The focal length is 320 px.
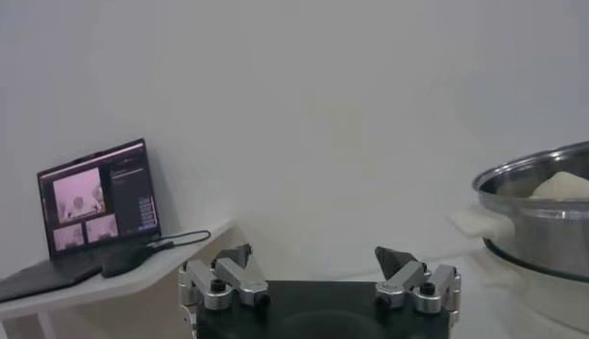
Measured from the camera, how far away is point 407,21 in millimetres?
693

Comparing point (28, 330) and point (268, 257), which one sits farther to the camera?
point (28, 330)

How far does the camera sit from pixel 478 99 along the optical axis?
2.189ft

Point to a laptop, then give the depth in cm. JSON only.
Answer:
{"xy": [93, 211], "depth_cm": 84.9}

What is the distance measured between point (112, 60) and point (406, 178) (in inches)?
32.24

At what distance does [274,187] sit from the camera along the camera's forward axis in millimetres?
775

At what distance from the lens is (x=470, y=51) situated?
0.666 m

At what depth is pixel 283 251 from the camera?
0.774 meters

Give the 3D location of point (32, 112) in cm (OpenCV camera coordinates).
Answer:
(-75.8, -16.4, 93.2)

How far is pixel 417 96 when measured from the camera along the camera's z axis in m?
0.695

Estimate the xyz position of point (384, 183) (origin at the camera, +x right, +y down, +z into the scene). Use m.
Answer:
(0.205, 0.033, 0.718)

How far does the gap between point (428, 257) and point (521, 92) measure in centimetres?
39.8

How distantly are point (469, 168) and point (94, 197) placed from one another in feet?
3.063

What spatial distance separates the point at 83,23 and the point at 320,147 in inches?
29.07

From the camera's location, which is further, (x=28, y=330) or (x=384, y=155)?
(x=28, y=330)

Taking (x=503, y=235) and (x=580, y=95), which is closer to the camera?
(x=503, y=235)

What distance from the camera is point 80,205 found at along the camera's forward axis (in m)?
0.863

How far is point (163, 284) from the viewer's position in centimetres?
83.9
